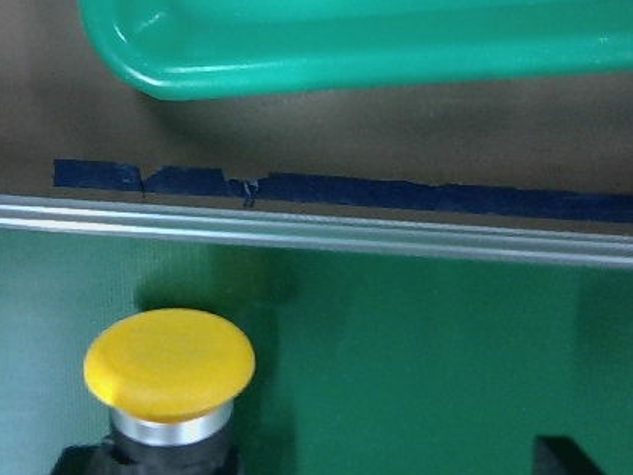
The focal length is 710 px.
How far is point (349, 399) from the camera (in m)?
0.186
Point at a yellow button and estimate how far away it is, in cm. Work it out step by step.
Location: (169, 364)
Opposite edges: (84, 364), (254, 364)
Size in pixels = 254 − 84 = 170 px
True size ≈ 4.1 cm
Distance from the camera = focal length × true size / size in pixels = 710 × 4.1 / 170 = 17.1 cm
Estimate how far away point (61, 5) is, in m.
0.233
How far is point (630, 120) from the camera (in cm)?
22.9
